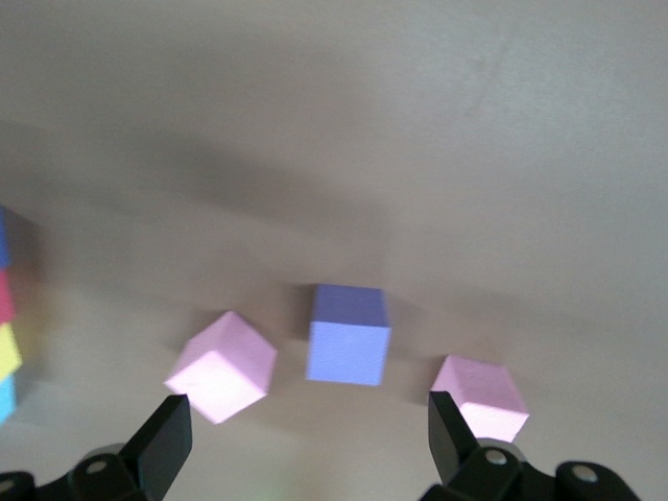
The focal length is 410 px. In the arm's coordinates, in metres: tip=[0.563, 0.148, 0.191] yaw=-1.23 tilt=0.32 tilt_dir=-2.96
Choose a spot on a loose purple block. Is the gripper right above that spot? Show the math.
Loose purple block: at (349, 334)
Going straight down, the gripper lands at: (332, 225)
Gap right in the picture: about 0.015 m
Gap up in the picture: about -0.070 m
Picture right, in the arm's axes = (cos(yaw), sin(yaw)) = (cos(-1.23), sin(-1.23)) = (0.334, -0.942)
Picture up, in the arm's axes = (-sin(yaw), cos(yaw)) = (0.942, 0.334)
Move = gap right * picture right + gap up * picture up = 0.015 * (0.334, -0.942) + (-0.070) * (0.942, 0.334) = (-0.061, -0.038) m
New position = tip + move = (0.563, 0.148) + (-0.061, -0.038) = (0.502, 0.110) m
Distance to move = sqrt((-0.061)^2 + (-0.038)^2) = 0.072 m
Lined up (within 0.02 m)? 0.072 >= 0.02, so no
